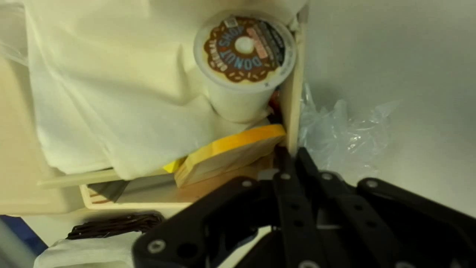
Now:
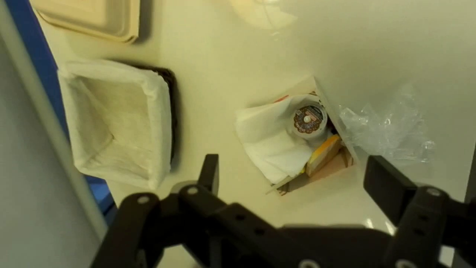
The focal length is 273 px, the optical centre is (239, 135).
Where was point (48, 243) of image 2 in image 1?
out of view
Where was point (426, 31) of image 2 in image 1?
[421, 103]
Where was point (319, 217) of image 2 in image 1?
out of view
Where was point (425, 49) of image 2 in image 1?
[427, 120]
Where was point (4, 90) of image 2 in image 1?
out of view
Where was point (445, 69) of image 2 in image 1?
[458, 133]
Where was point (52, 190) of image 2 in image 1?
out of view
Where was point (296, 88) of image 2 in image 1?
hidden
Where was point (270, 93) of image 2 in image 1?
hidden
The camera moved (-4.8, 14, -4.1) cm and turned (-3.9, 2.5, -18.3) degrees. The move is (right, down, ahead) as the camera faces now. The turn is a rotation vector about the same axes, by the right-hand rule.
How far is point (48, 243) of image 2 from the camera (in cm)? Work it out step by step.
Match in image 1: out of view, so can't triangulate
Depth ≈ 58.6 cm
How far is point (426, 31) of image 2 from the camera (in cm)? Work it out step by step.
Match in image 1: (421, 103)
Lens distortion: small
With the camera's turn undone = (421, 103) rotated by (3.9, -2.5, 18.3) degrees = (409, 141)
Shift in y = 141 - 31 = 110 px
Pixels from centre = 141 - 135 = 6 px
Depth = (focal length * move down - pixels from centre * move ahead) / shift = (273 * 14 - 6 * (-4.1)) / 110 = (3822 - (-24.6)) / 110 = 3846.6 / 110 = 35.0 cm
